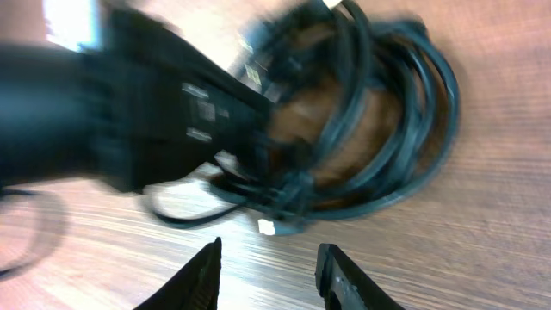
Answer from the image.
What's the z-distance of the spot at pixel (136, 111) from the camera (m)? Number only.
0.097
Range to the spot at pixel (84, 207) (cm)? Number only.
29.1
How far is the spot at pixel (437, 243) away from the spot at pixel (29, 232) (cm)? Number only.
43.8
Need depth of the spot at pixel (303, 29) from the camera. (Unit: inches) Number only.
6.4
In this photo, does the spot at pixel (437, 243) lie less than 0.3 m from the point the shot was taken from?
Yes.
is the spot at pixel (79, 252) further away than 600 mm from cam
No.
